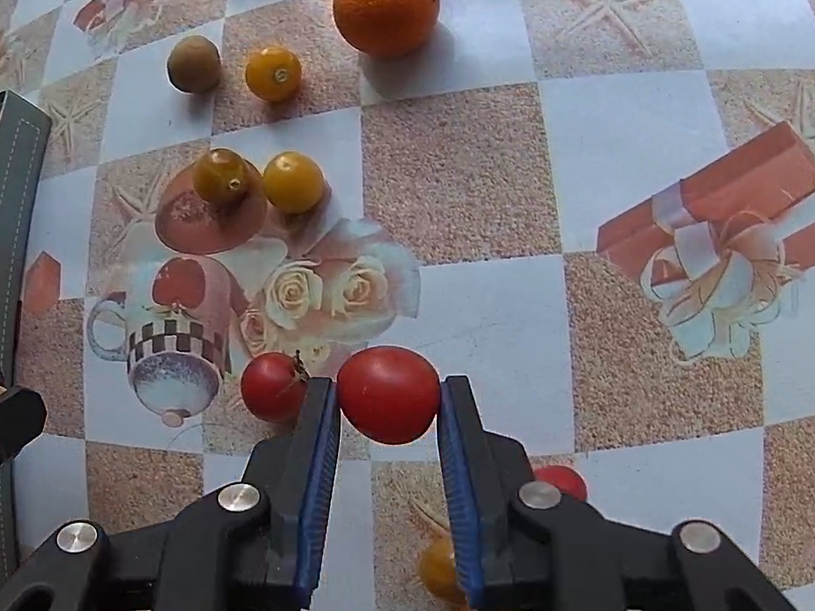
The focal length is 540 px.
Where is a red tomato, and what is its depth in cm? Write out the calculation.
Position in the image: (386, 387)
Edges: (337, 395), (439, 395)
Size in pixels = 439 − 337 = 102 px
Actual size ≈ 2.1 cm
Depth = focal length × actual size / size in pixels = 540 × 2.1 / 102 = 11.1 cm
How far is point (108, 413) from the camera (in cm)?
20.0
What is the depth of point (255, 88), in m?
0.195
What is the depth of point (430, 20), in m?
0.178
